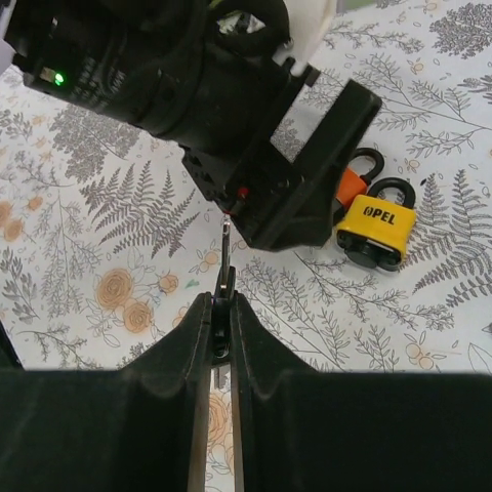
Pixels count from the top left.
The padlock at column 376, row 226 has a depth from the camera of 27.3 centimeters.
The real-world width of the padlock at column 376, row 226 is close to 4.4 centimeters.
